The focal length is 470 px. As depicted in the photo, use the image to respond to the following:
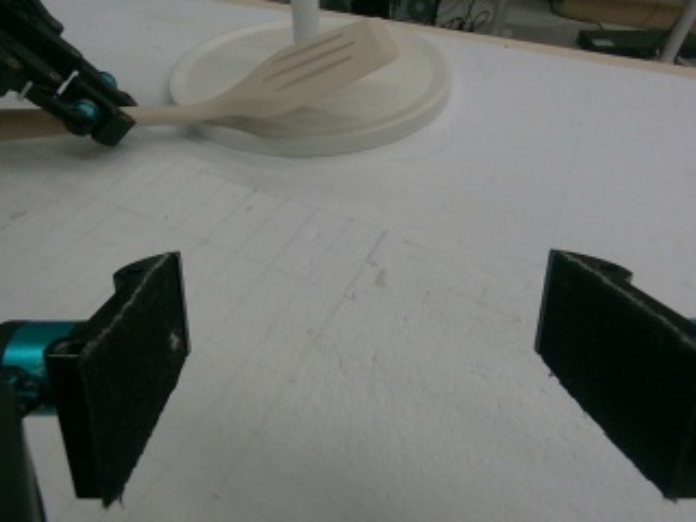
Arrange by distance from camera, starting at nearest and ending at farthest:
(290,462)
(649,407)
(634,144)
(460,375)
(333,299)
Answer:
1. (649,407)
2. (290,462)
3. (460,375)
4. (333,299)
5. (634,144)

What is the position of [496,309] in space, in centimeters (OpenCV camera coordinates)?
(6.3, 2.1, 20.6)

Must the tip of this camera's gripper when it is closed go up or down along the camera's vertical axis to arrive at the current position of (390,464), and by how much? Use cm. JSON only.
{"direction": "down", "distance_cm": 6.2}

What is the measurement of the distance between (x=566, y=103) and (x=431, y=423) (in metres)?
0.26

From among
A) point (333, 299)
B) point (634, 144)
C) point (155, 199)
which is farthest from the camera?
point (634, 144)

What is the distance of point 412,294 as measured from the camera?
212 millimetres

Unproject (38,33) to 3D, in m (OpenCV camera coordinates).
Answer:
(-0.177, -0.130, 0.255)

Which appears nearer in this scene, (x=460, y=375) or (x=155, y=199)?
(x=460, y=375)

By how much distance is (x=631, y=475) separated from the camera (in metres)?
0.16

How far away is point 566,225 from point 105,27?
1.482 feet

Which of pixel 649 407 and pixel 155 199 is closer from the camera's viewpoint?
pixel 649 407

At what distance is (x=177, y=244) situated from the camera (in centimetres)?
23.0

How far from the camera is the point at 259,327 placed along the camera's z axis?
0.20 metres

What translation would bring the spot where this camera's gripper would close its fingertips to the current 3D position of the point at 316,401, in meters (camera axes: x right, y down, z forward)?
(-0.012, 0.045, 0.061)

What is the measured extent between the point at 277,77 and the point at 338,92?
0.05 metres

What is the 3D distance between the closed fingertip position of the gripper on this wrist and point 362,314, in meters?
0.09

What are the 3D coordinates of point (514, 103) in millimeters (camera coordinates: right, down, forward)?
(114, -109, 336)

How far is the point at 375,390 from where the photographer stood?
0.584 feet

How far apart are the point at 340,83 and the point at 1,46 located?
175mm

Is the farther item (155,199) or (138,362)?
(155,199)

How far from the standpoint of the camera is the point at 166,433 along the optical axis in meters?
0.16

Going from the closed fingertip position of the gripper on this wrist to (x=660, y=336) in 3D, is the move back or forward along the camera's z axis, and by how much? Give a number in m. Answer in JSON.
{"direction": "back", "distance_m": 0.040}

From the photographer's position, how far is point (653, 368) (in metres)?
0.07

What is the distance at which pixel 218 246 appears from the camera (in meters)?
0.23

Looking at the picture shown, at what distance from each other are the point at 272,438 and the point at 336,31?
0.24 m

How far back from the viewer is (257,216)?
24.7cm
